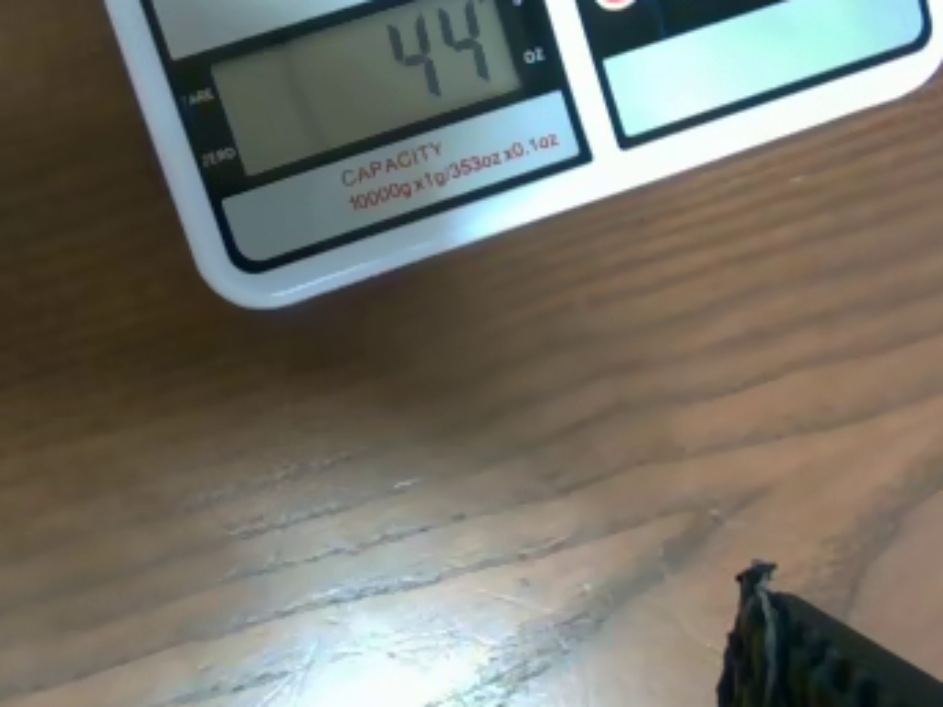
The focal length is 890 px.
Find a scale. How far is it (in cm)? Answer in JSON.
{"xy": [464, 28], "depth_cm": 15.5}
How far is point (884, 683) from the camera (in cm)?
7.5
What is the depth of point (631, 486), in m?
0.17
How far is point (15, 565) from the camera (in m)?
0.16
